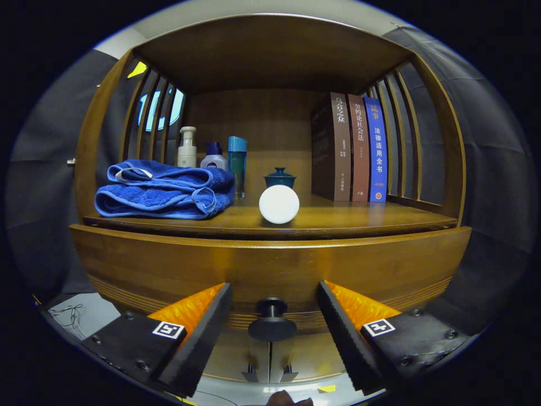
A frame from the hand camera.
The depth at the white ball is 6 in.
The picture puts the blue towel at a depth of 7 in.
